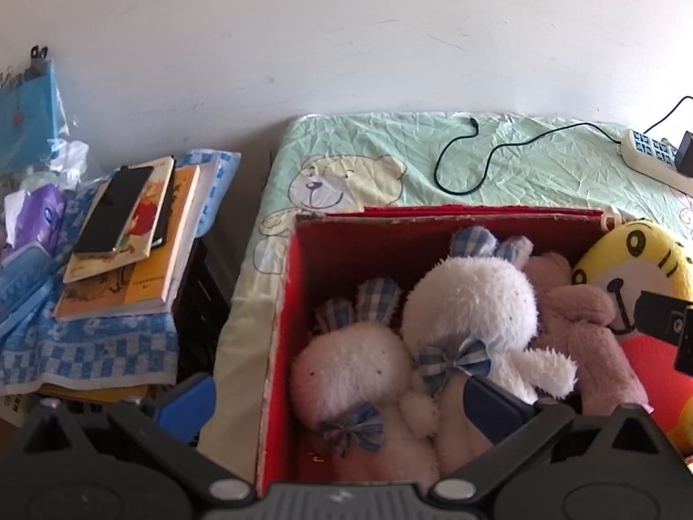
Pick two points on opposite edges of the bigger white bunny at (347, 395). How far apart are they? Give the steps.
True size ≈ 6.8 cm
Edge pixels: (293, 407), (409, 382)
Size in the image = sqrt((409 - 293)^2 + (407 - 382)^2) = 119 px
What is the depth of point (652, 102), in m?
0.50
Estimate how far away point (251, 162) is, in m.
0.69
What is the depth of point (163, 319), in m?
0.39
